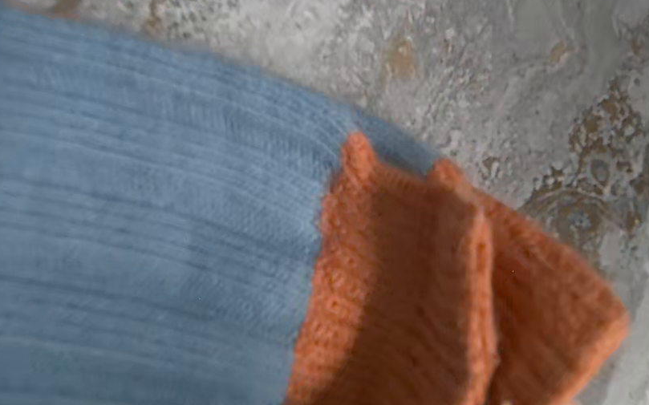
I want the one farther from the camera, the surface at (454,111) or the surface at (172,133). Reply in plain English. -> It's the surface at (454,111).
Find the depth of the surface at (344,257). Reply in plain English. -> Looks like 9.0 centimetres.
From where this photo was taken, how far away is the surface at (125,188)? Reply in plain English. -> 8.2 centimetres.
